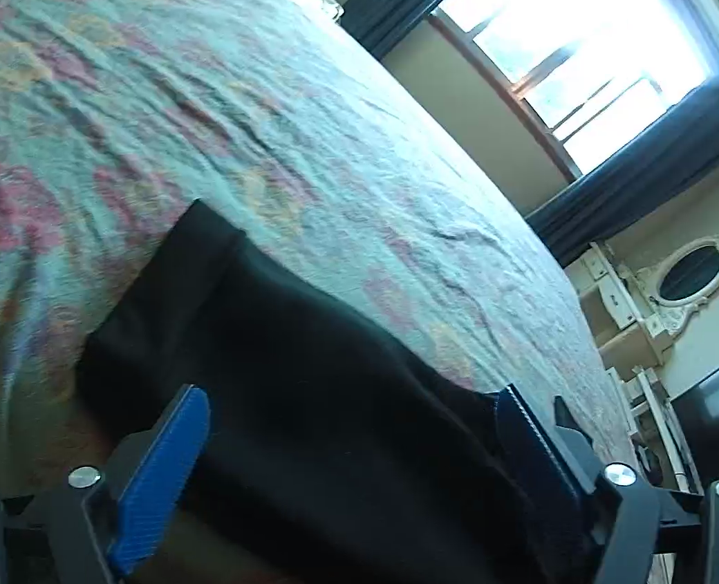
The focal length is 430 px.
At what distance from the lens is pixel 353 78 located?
92.4cm

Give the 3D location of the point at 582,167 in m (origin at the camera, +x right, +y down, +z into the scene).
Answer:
(1.883, -1.027, 3.099)

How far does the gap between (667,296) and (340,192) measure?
3.170 m

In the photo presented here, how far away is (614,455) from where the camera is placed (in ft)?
2.558

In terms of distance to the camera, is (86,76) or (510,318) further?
(510,318)

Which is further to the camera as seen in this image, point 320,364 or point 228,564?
point 320,364

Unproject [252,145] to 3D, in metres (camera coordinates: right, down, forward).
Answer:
(-0.104, -0.142, 0.385)

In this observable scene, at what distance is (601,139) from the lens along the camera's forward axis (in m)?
2.946

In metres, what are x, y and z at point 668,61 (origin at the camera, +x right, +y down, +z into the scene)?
(2.571, -1.857, 2.402)

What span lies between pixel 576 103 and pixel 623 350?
196.4cm

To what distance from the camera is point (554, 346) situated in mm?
834

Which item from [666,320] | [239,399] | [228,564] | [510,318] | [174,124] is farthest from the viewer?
[666,320]

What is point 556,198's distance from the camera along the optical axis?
3051 millimetres

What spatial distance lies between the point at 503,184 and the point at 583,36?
143.8 centimetres

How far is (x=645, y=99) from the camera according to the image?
8.694ft

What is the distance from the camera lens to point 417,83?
286.4cm

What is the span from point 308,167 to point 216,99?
126mm

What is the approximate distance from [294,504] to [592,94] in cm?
363.0

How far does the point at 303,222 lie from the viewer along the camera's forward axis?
14.56 inches

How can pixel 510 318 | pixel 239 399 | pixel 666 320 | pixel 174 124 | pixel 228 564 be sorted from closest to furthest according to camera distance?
pixel 228 564
pixel 239 399
pixel 174 124
pixel 510 318
pixel 666 320

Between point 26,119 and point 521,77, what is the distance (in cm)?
340.1

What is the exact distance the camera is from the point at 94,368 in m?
0.163

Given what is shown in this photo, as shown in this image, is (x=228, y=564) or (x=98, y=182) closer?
(x=228, y=564)
